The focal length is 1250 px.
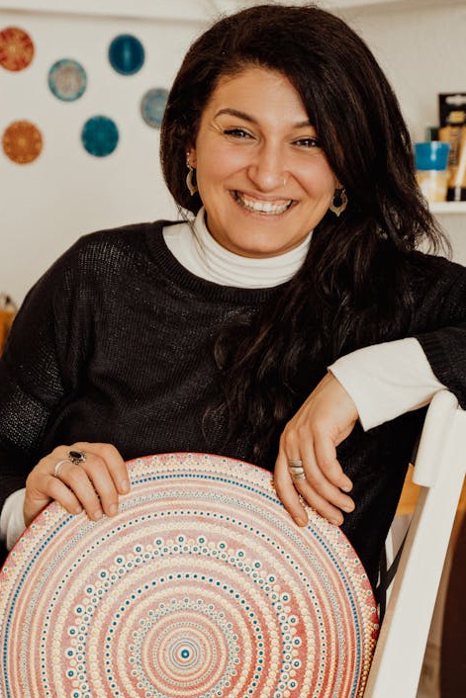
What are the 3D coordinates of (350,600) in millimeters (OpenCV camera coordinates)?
(114, 243, 1209)

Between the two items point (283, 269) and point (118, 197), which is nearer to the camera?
point (283, 269)

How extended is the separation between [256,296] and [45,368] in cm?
27

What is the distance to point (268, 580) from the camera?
1200 mm

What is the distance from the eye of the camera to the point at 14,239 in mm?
2550

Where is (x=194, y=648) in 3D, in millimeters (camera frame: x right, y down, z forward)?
(-37, 288, 1195)

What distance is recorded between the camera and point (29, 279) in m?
2.58

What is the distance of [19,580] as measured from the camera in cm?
119

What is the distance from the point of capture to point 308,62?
1.37 m

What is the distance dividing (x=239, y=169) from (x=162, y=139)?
0.19m

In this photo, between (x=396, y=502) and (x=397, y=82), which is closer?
(x=396, y=502)

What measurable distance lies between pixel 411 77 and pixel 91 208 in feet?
2.34

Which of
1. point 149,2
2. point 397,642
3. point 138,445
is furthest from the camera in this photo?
point 149,2

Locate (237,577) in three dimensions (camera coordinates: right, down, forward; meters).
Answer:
(0.00, 0.22, 1.20)

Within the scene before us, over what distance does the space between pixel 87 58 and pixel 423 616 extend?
171cm

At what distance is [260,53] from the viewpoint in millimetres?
1400

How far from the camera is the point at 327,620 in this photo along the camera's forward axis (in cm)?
120

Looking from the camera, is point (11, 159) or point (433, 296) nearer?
point (433, 296)

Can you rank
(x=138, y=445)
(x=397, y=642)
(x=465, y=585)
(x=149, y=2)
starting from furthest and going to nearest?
(x=149, y=2), (x=465, y=585), (x=138, y=445), (x=397, y=642)

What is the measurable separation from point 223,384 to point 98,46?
1.41 m

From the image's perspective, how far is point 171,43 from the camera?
8.79 ft

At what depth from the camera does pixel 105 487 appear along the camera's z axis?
3.89 feet

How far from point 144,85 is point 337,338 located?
4.64ft
